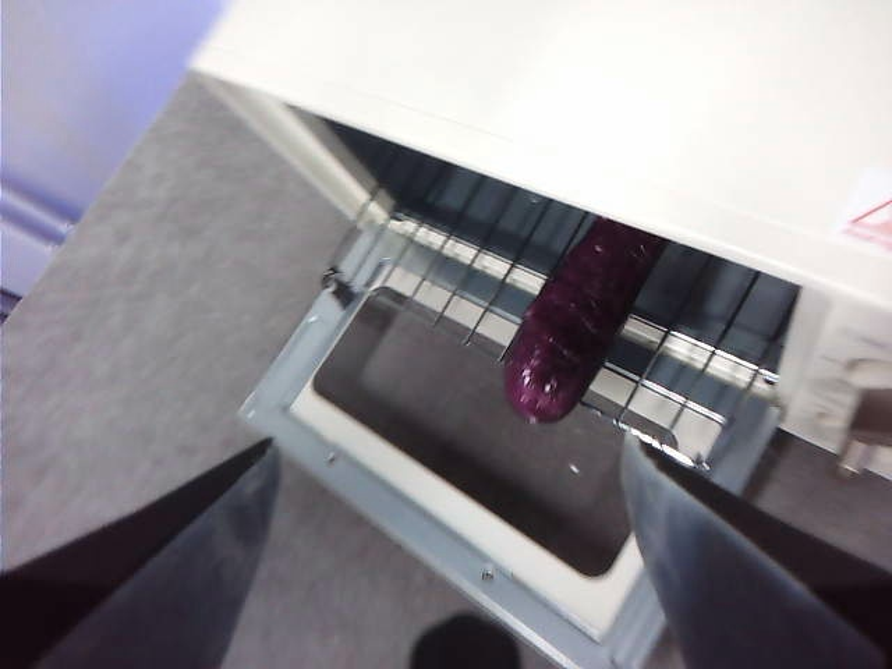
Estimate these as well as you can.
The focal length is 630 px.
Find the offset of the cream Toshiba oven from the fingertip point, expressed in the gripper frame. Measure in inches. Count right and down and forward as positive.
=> [+0.3, -2.3, +4.7]
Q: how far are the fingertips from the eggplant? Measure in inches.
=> 6.3
